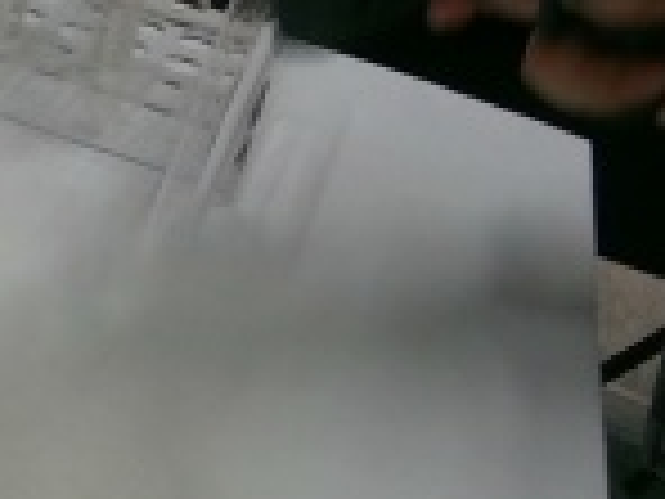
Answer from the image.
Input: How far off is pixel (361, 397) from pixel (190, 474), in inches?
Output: Roughly 2.8 in.
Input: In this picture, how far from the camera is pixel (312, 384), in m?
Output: Pixel (312, 384) sits about 0.329 m away.
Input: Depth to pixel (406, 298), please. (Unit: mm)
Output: Looks like 384 mm.
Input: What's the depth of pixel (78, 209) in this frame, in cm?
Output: Around 36.2 cm.
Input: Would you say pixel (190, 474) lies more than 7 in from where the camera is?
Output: Yep
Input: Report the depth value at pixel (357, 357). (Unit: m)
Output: Approximately 0.348 m.
